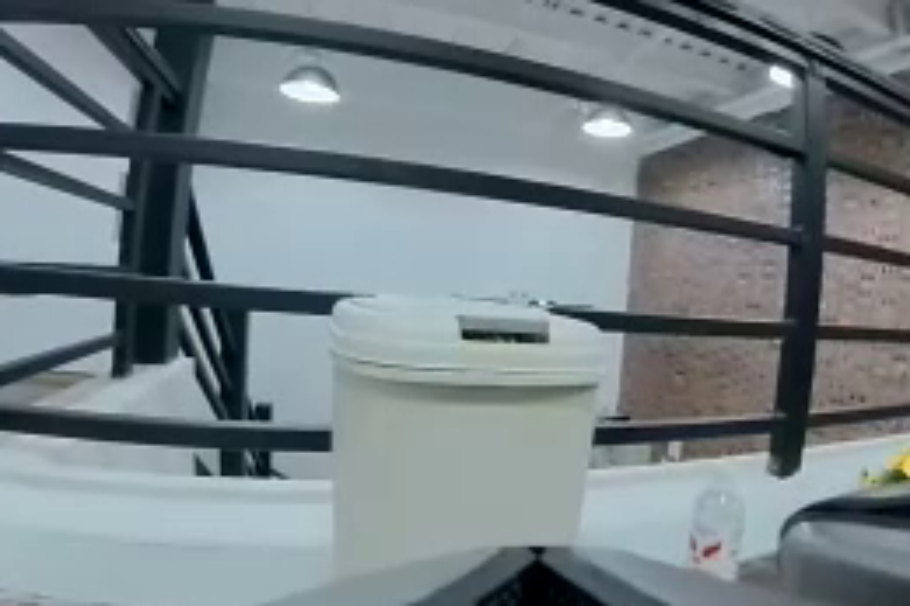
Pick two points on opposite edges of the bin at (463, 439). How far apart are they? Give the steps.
Actual size: about 19.5 cm
Edges: (335, 436), (594, 432)
Size in pixels = sqrt((594 - 335)^2 + (436 - 432)^2) = 259 px
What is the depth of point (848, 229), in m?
3.726
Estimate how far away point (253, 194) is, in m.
3.940
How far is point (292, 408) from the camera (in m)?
3.808
